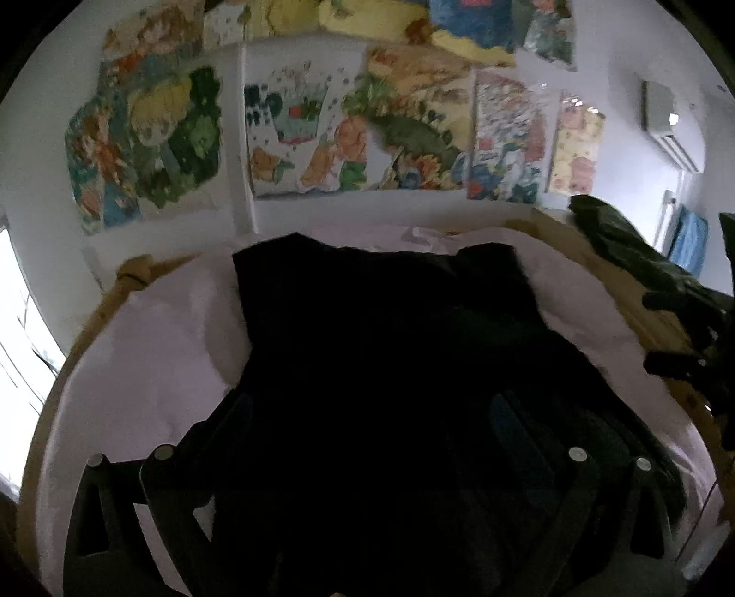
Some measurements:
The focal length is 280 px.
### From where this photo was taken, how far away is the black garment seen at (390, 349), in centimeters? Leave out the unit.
31.7

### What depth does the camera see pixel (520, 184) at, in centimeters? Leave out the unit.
69.8

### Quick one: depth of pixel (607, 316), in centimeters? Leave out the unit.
40.3

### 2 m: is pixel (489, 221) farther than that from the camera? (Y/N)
N

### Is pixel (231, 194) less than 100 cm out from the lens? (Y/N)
Y

